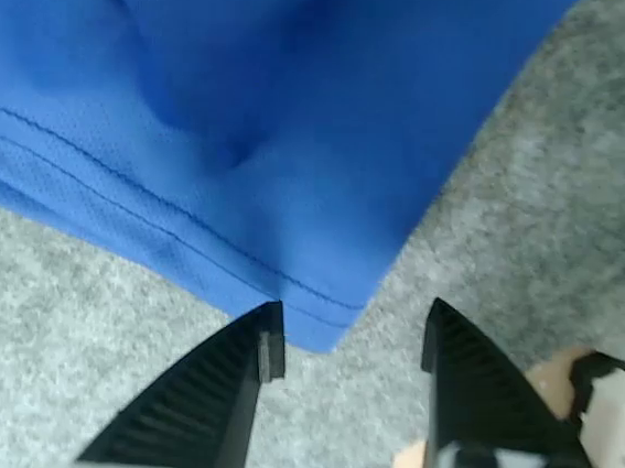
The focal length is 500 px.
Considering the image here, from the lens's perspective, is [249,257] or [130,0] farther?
[249,257]

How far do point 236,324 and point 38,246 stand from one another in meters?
0.064

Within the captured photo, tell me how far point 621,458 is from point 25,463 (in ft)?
0.651

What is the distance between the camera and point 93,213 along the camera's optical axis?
13.6cm

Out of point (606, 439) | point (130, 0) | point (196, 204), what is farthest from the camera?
point (606, 439)

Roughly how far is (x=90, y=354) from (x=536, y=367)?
143 millimetres

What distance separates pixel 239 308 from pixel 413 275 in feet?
0.175

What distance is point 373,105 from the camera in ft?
0.419

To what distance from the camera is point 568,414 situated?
0.178 m

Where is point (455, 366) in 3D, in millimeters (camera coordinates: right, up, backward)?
(29, -27, -101)

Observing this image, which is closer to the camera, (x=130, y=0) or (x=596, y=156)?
(x=130, y=0)

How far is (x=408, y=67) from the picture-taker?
124 mm

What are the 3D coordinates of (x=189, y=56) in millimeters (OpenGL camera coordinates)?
(-30, 43, -121)

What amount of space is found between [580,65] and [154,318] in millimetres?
137

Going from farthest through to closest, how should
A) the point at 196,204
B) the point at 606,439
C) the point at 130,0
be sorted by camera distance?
the point at 606,439
the point at 196,204
the point at 130,0

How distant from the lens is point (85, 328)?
151mm

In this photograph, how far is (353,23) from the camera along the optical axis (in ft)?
0.393

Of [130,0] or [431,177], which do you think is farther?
[431,177]

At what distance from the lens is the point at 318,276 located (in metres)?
0.145

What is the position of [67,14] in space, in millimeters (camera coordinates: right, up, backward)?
(-57, 51, -116)

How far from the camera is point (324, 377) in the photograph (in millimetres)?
161

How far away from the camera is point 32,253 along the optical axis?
0.460ft

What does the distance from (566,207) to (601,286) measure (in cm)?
3.1
